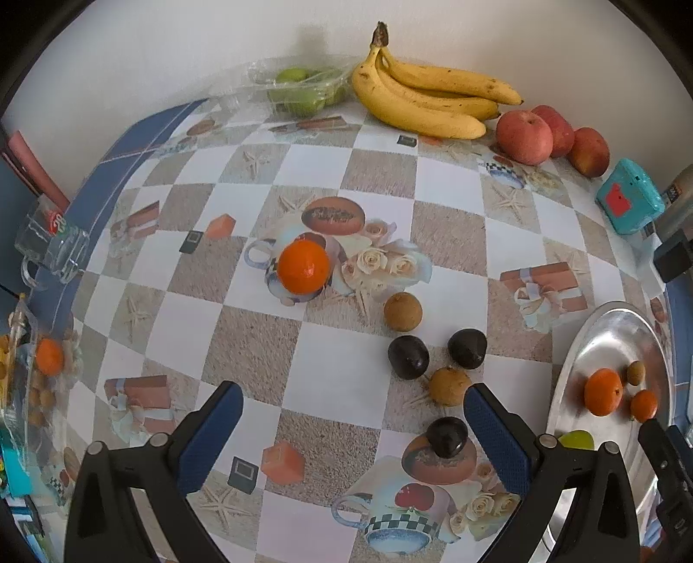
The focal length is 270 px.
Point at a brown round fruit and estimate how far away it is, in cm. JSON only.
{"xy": [403, 307], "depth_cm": 16.4}
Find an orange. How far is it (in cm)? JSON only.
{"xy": [304, 260], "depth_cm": 16.6}
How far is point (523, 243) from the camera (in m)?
0.201
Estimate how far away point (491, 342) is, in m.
0.174
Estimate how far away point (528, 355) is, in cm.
16.9
